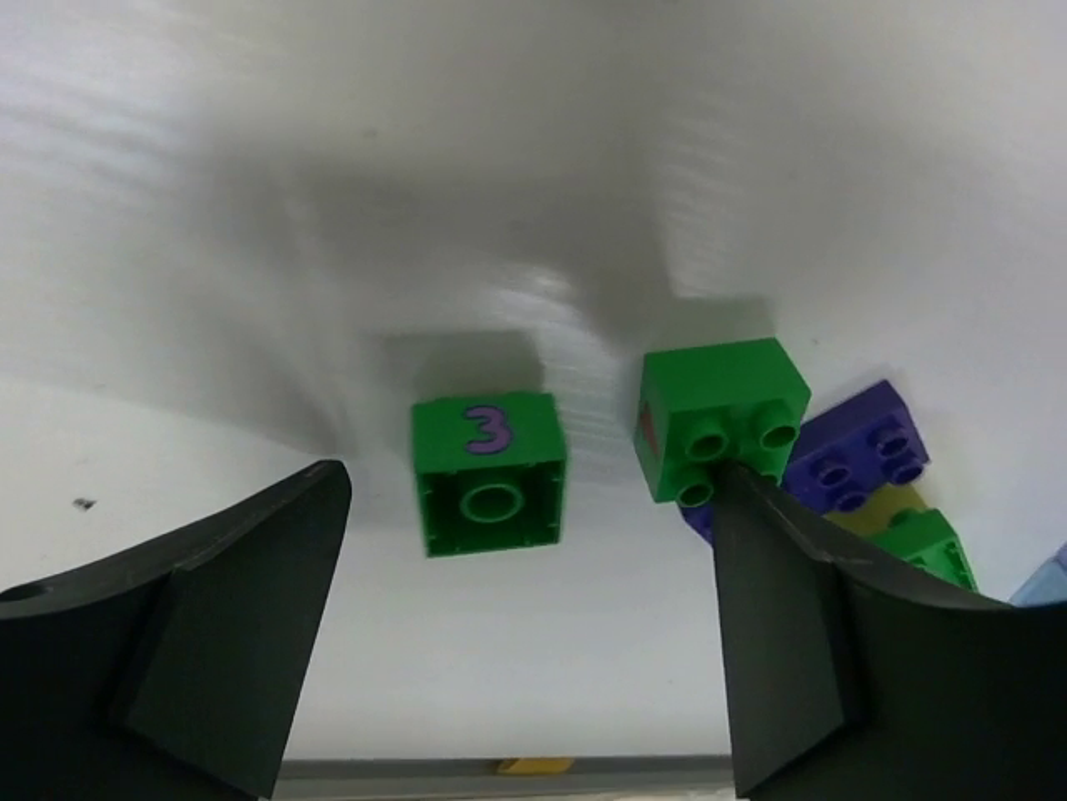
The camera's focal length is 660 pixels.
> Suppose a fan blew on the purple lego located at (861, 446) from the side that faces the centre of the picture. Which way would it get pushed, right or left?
Right
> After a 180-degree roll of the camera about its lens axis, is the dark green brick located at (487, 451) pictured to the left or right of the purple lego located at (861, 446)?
Right
